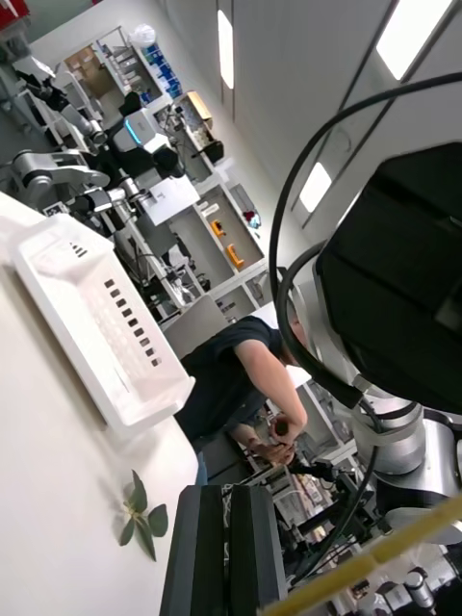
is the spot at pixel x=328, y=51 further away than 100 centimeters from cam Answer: Yes.
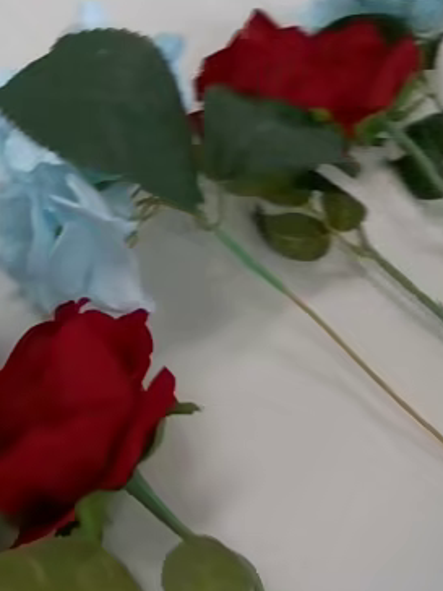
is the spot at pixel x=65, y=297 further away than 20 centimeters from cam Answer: Yes.
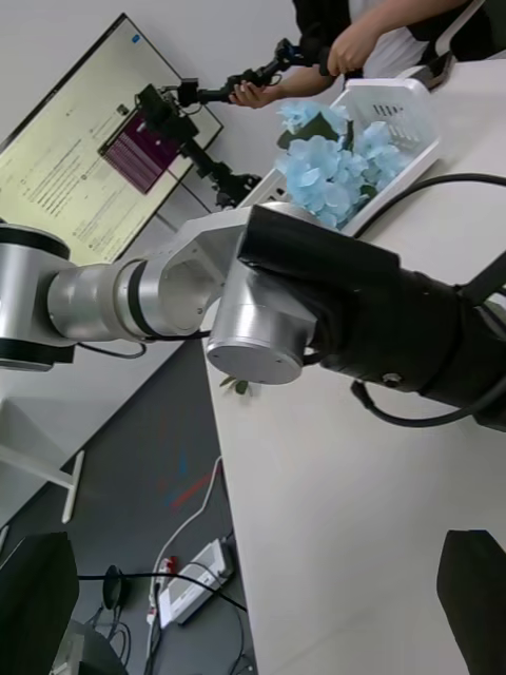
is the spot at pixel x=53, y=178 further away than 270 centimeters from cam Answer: No.
